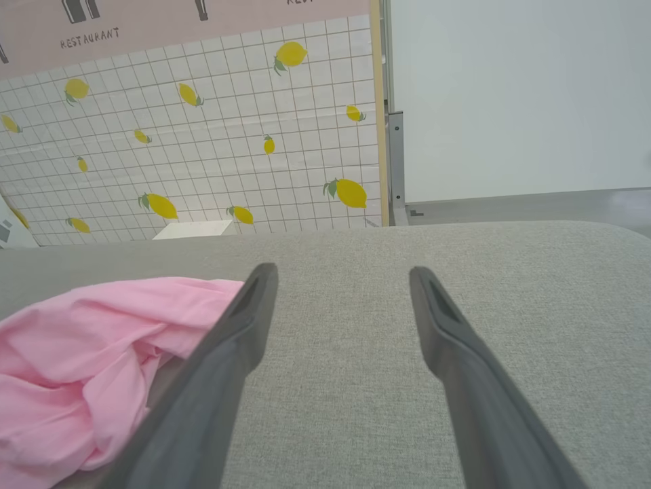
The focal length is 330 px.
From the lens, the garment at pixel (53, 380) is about twenty-one centimetres away.
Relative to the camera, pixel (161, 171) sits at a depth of ninety-seven centimetres.
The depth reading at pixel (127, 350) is twenty-two centimetres.
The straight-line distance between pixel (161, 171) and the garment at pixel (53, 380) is eighty-seven centimetres.
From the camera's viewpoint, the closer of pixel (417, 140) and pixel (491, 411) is pixel (491, 411).
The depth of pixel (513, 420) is six centimetres.
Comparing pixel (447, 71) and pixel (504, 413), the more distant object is pixel (447, 71).
